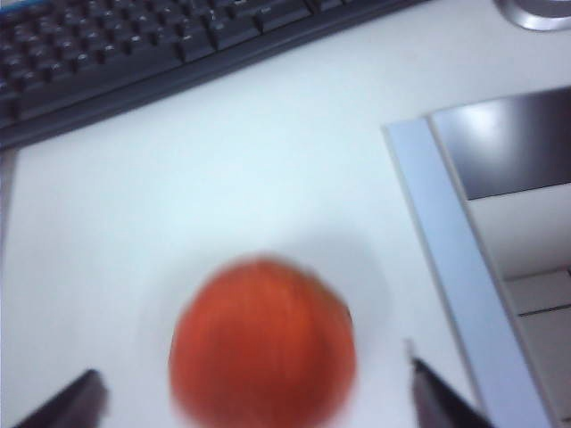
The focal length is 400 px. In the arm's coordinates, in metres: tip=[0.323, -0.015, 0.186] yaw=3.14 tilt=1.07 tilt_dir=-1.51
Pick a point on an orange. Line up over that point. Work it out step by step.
Orange: at (263, 339)
Where the gripper would land: (278, 405)
Error right in the image ≈ -0.006 m
Error up in the image ≈ 0.020 m
Image right, in the arm's axes = (cos(yaw), sin(yaw)) = (cos(3.14), sin(3.14)) = (-1.000, 0.002)
Image up, in the arm's axes = (-sin(yaw), cos(yaw)) = (-0.002, -1.000)
Move = error right · image right + error up · image up = -0.006 · (-1.000, 0.002) + 0.020 · (-0.002, -1.000) = (0.006, -0.020) m
Target = tip + move = (0.323, -0.015) + (0.006, -0.020) = (0.329, -0.035) m
Distance to move = √(0.006² + (-0.020)²) = 0.021 m
Lined up already (within 0.02 m)? 0.021 ≥ 0.02, so no
